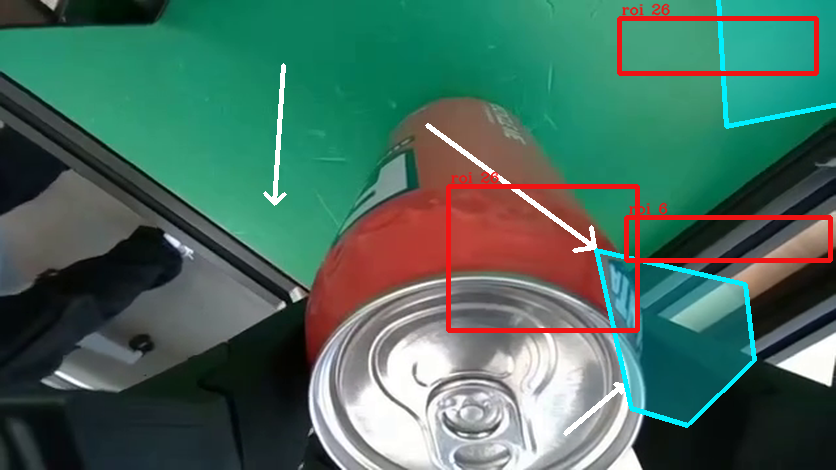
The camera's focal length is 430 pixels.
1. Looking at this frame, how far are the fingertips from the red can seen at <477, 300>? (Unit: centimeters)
4.6 cm.
